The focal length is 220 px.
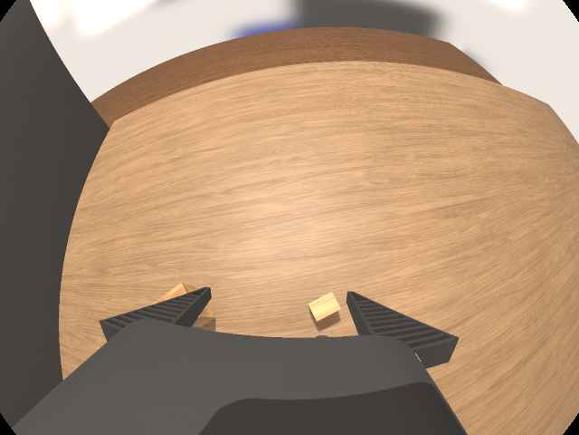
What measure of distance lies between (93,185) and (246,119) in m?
0.358

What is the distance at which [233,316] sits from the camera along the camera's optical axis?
207 mm

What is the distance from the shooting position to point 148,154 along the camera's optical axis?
1.102ft

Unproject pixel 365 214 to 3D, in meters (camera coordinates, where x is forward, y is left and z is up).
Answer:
(0.246, -0.089, 0.004)

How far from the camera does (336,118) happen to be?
32.5 centimetres

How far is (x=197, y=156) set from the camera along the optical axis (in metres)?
0.314

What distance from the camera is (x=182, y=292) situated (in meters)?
0.186

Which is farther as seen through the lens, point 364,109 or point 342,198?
point 364,109

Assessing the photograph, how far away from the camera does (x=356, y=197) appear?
257 mm

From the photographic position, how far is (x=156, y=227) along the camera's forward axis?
0.264 meters

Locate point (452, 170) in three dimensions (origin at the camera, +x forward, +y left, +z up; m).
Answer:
(0.264, -0.252, 0.072)

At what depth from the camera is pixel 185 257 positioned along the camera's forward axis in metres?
0.241

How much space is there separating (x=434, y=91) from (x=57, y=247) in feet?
2.950

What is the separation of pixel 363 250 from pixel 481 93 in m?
0.628

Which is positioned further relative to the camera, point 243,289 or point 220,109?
point 220,109

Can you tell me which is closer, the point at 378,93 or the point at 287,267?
the point at 287,267

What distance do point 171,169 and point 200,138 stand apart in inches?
2.88

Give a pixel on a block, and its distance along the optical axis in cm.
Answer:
(324, 306), 18.4 cm
